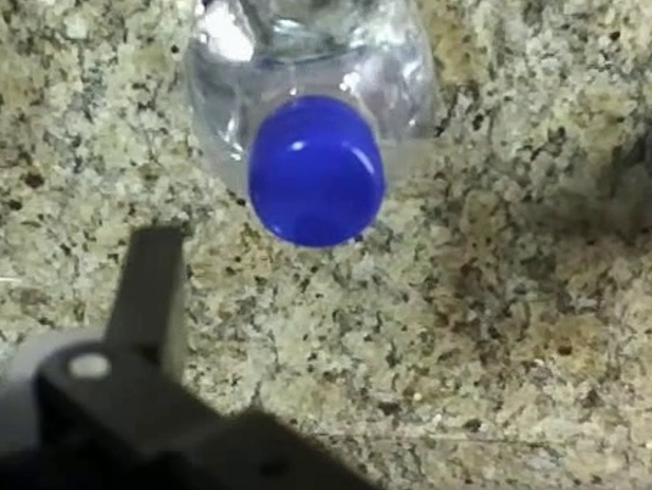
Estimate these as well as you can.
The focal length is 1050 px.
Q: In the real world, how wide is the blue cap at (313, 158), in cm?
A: The blue cap at (313, 158) is roughly 2.9 centimeters across.
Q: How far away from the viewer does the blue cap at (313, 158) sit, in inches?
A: Looking through the camera, the blue cap at (313, 158) is about 9.0 inches away.
